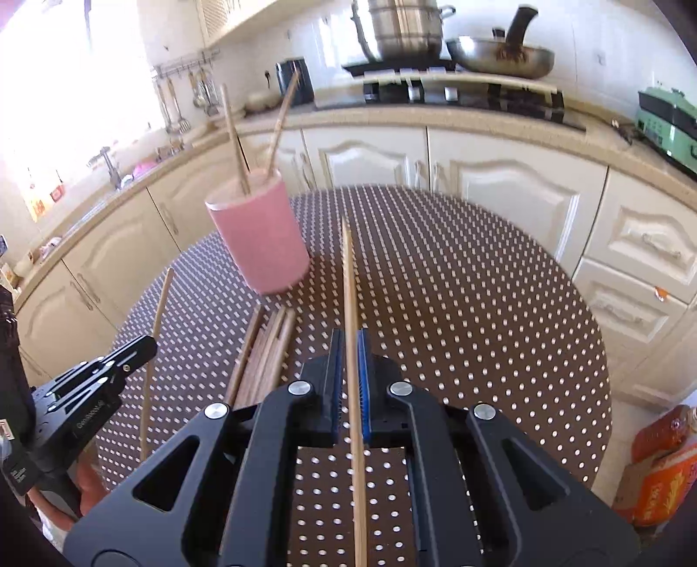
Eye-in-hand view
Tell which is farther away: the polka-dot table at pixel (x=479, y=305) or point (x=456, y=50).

point (x=456, y=50)

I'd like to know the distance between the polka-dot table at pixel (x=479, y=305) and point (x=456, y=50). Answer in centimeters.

about 67.7 cm

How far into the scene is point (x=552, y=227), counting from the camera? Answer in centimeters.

about 45.8 cm

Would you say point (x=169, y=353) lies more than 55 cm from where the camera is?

no

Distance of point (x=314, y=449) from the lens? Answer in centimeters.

about 15.3 cm

